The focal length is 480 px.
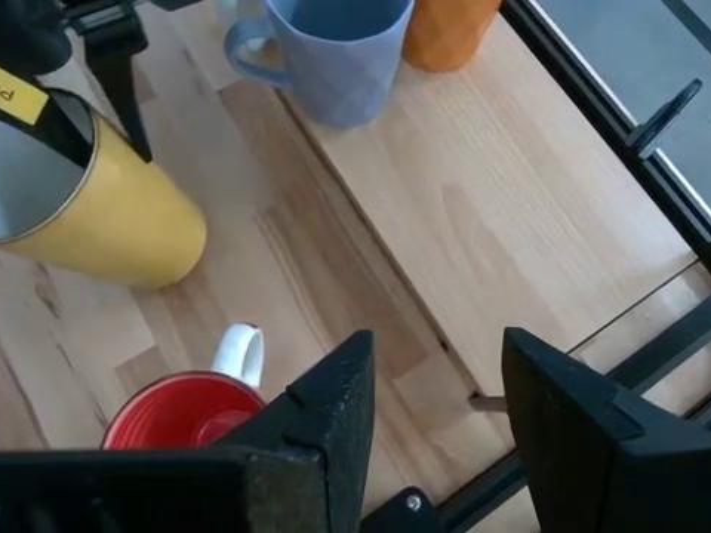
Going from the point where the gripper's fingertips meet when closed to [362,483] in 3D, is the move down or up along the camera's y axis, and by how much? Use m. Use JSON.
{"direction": "down", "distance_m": 0.020}

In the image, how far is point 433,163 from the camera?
356 millimetres

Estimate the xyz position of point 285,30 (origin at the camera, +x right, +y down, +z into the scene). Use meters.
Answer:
(-0.039, -0.134, 0.276)

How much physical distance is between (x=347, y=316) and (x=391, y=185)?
10.4cm

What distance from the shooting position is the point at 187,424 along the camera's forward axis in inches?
11.98

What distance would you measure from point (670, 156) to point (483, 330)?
140.2cm

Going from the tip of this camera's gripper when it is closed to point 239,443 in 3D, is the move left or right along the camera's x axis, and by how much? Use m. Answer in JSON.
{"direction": "left", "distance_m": 0.034}

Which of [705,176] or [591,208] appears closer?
[591,208]

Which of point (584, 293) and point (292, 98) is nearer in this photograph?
point (584, 293)

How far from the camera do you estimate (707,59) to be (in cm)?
147.5

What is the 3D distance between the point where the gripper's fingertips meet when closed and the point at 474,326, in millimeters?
223

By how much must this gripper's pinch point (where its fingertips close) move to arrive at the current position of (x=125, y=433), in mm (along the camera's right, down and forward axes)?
(-134, 64, 139)

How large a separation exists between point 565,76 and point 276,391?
1.209 feet

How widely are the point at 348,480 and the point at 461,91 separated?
356mm

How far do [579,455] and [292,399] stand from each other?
43mm

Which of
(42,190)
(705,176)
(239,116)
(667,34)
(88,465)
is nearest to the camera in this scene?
(88,465)

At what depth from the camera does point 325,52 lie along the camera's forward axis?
0.275 m

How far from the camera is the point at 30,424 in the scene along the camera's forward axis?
343 millimetres

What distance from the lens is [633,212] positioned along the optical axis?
1.136 ft

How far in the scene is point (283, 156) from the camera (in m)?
0.407

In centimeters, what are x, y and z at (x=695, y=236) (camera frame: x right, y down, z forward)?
(28.2, -2.5, 37.3)

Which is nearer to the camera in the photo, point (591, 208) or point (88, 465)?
point (88, 465)

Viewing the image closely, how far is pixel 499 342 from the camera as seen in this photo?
317mm

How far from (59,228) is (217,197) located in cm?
15.2

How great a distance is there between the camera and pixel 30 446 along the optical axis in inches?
13.35

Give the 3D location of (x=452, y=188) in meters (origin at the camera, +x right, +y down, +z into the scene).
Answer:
(0.072, -0.057, 0.350)

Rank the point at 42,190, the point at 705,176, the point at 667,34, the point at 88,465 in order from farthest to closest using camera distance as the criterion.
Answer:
the point at 667,34 > the point at 705,176 > the point at 42,190 > the point at 88,465
